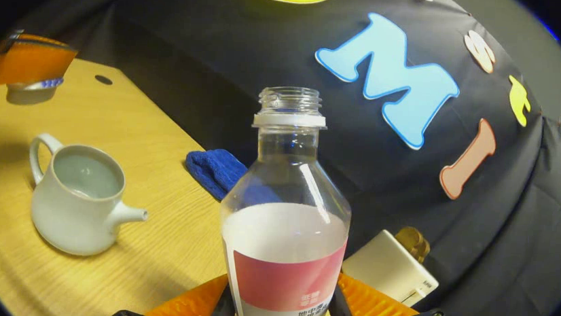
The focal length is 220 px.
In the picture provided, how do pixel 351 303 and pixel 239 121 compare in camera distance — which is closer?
pixel 351 303

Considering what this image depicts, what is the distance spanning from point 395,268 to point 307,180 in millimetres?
357

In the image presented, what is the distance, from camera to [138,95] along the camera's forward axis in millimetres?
526

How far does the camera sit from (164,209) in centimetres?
25.2

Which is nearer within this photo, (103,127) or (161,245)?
(161,245)

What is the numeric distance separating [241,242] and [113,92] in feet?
1.989

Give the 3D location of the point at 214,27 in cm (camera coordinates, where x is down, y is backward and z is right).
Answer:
(-36.9, -42.0, -15.7)

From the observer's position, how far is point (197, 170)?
37.4 cm

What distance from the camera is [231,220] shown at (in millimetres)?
78

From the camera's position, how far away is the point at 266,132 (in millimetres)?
88

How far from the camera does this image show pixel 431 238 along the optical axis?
48.4cm

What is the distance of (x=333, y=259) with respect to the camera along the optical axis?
0.246 feet

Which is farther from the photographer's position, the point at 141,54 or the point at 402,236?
the point at 141,54

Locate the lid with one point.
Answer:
(27, 93)

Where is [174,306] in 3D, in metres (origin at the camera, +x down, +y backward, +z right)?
(0.082, -0.073, -0.054)

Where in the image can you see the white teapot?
[78,192]

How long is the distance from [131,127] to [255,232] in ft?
1.438

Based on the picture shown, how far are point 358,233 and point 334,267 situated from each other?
0.476 m

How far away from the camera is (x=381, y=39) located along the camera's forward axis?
410 millimetres
